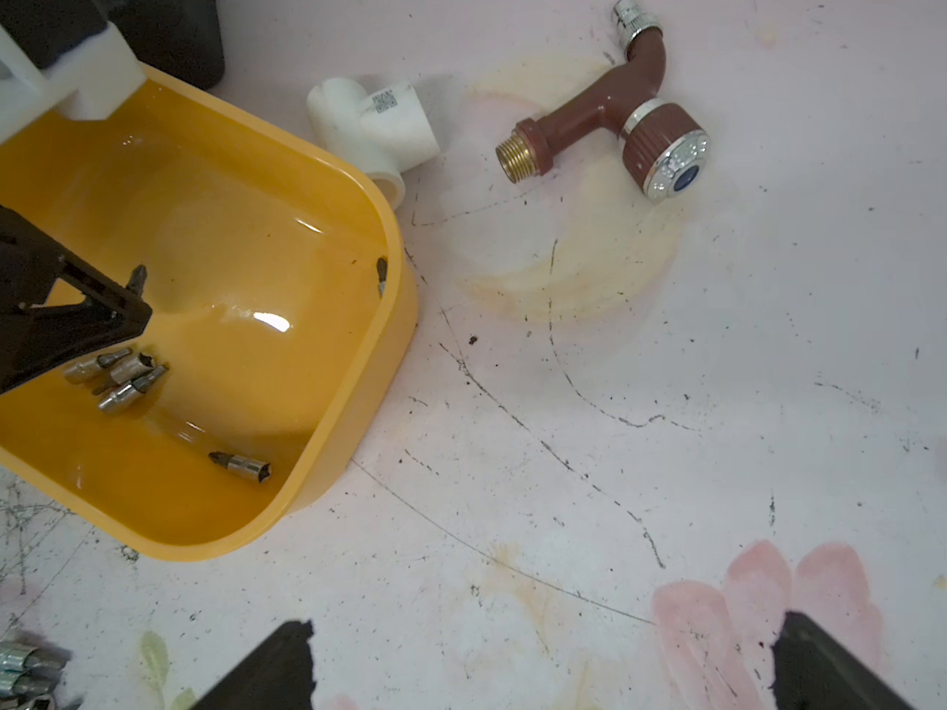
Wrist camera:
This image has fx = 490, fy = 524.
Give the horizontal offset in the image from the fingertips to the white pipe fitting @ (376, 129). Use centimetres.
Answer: Left 8.2 cm
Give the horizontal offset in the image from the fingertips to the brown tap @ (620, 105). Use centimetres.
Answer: Right 3.9 cm
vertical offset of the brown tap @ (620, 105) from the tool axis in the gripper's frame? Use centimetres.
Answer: Up 8.5 cm
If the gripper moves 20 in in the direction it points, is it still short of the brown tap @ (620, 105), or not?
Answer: Nope
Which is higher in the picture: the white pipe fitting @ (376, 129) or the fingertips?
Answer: The white pipe fitting @ (376, 129)
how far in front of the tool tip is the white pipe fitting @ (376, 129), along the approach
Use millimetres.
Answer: 203 mm
